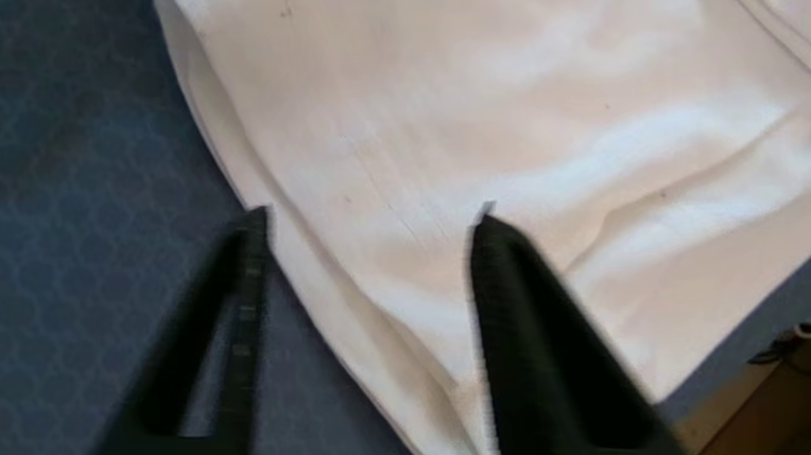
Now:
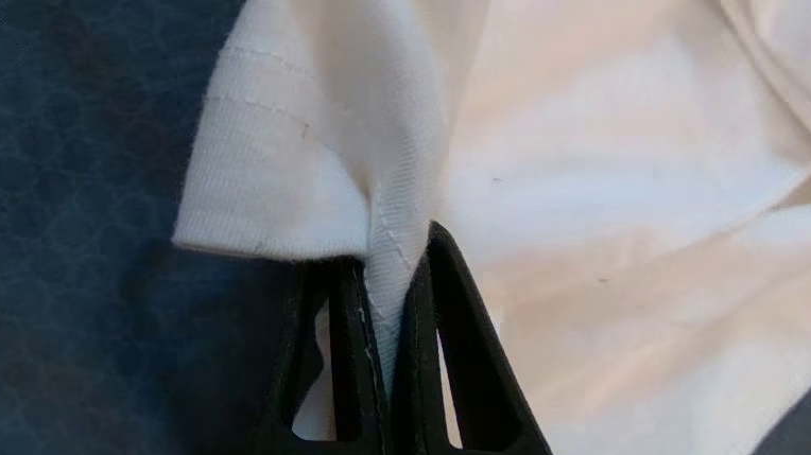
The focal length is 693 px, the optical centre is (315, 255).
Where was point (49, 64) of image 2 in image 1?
out of view
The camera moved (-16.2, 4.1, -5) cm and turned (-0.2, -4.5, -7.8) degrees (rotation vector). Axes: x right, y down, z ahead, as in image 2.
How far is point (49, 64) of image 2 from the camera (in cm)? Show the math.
Match in image 1: out of view, so can't triangulate
Estimated depth ≈ 12.3 cm
